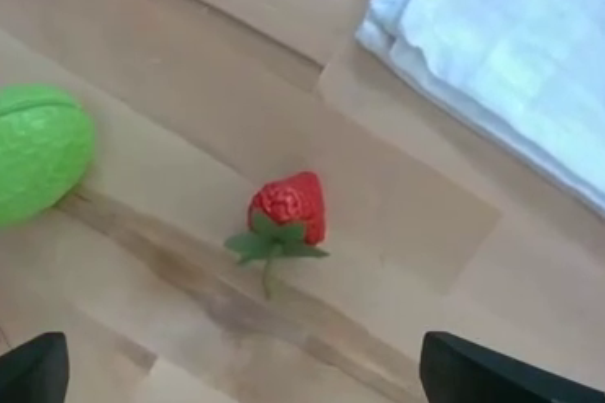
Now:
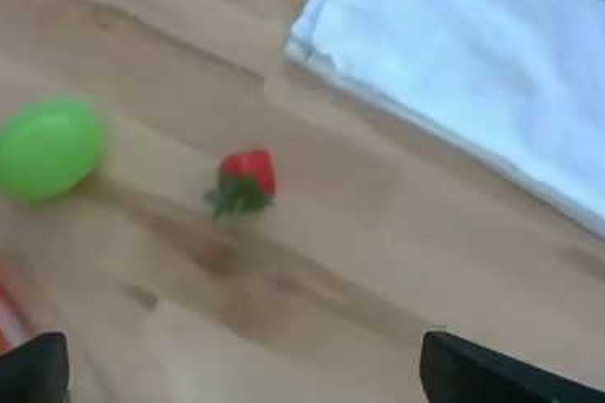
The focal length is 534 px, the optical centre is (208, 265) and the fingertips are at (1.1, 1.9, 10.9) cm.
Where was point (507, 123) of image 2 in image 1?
out of view
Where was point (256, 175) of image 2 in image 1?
[303, 215]
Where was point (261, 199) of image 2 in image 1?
[306, 247]
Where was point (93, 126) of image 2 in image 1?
[81, 127]
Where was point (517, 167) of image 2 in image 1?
out of view
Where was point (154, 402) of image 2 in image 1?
out of view
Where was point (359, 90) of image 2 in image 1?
[455, 101]
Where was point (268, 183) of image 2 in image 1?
[317, 225]
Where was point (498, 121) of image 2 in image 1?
out of view
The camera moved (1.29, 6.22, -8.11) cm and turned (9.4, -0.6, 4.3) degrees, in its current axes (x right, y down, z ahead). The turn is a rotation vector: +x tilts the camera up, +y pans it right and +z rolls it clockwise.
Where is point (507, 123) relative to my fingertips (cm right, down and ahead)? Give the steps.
Match in image 1: out of view, so can't triangulate
Depth by eye ~ 29.9 cm
Right of the camera ~ 16.9 cm
Down from the camera ~ -8.0 cm
Offset = (right, down, depth) - fingertips = (16.9, -8.0, 29.9) - (1.1, 1.9, 10.9) = (15.8, -9.9, 19.0) cm
Between the fingers? no
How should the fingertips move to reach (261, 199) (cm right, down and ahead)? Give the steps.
Match in image 1: (306, 247)
Lens distortion: small
Corrected for the turn = (306, 247) rotated by (-9.4, 0.6, -4.3) degrees = (314, 327)
Shift in y = 327 - 199 = 128 px
Pixels from centre = 327 - 265 = 62 px
Depth = (focal length * move down - pixels from centre * move ahead) / shift = (534 * 6.22 - 62 * (-8.11)) / 128 = (3321.48 - (-502.82)) / 128 = 3824.3 / 128 = 29.9 cm
Right of the camera = (x - centre x) * depth / focal length = (261 - 208) * 29.9 / 534 = 3.0 cm
Down from the camera = (y - centre y) * depth / focal length = (199 - 265) * 29.9 / 534 = -3.7 cm
Offset = (right, down, depth) - fingertips = (3.0, -3.7, 29.9) - (1.1, 1.9, 10.9) = (1.9, -5.6, 19.0) cm
Between the fingers? no
